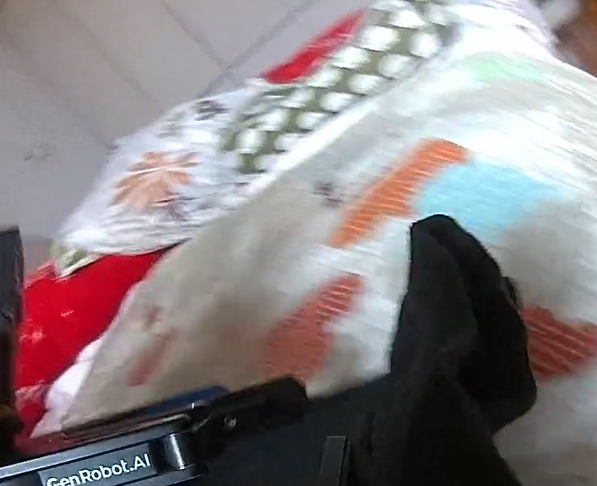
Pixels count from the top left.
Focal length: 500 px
front-most of the surface at (354, 311), the surface at (254, 359) = surface at (354, 311)
greater camera distance (the surface at (583, 39), the surface at (308, 432)) = surface at (583, 39)
the surface at (466, 77) z distance from camera (cm) = 48.2
measured distance the surface at (354, 311) to the surface at (399, 150) (cm) = 18.7
larger camera distance the surface at (399, 150) or the surface at (225, 7) = surface at (225, 7)
